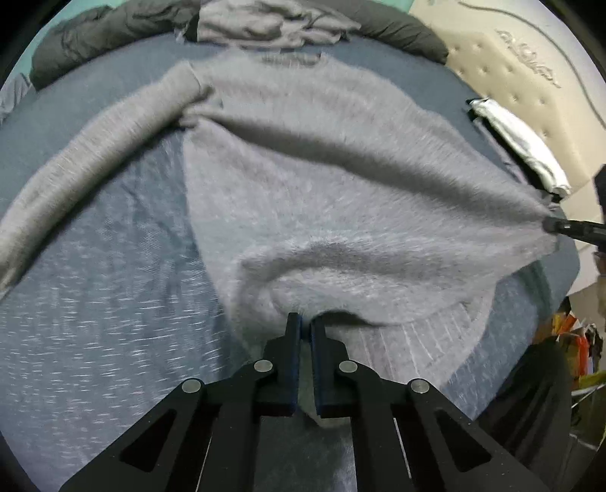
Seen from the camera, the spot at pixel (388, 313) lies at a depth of 16 cm.
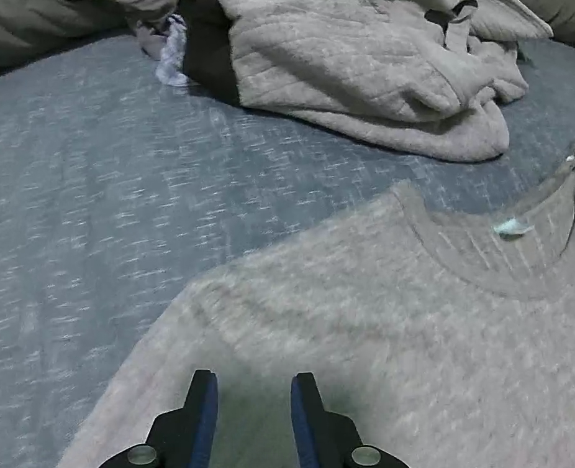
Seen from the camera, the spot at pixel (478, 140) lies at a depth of 30 cm.
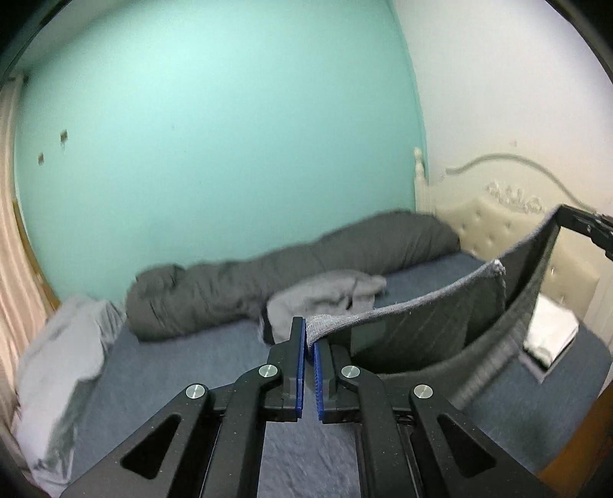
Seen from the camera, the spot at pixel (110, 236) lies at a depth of 100 cm.
